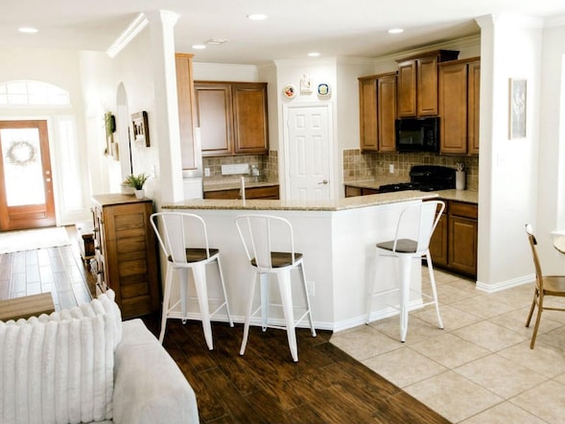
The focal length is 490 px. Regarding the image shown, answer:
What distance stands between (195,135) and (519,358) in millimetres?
3506

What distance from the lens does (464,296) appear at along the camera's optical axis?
4691 millimetres

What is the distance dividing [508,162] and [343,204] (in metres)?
1.95

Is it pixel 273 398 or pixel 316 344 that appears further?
pixel 316 344

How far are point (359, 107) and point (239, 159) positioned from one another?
1.88m

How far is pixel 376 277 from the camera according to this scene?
4.15 m

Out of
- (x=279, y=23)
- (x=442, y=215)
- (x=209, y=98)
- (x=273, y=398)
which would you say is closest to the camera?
(x=273, y=398)

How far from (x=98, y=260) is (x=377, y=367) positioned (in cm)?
302

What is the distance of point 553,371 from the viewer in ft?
10.6

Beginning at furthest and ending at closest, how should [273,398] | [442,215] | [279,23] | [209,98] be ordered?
[209,98]
[442,215]
[279,23]
[273,398]

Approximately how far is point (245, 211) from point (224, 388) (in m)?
1.40

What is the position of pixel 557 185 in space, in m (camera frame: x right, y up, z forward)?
(2.69, 0.26, 4.84)

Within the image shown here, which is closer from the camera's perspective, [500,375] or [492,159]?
[500,375]

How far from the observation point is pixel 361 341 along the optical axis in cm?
377

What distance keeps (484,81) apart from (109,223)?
12.1 ft

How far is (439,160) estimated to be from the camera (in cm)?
614

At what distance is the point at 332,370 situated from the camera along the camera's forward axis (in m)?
3.33

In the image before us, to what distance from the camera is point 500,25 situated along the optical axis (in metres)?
4.47

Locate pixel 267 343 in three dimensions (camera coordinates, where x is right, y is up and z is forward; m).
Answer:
(-0.12, -1.02, 3.79)

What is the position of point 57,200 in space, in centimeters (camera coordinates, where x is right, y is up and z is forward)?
(-441, 23, 955)

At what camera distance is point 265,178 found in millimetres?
7373

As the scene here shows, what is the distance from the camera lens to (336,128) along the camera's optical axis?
670cm

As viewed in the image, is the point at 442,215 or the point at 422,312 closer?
the point at 422,312
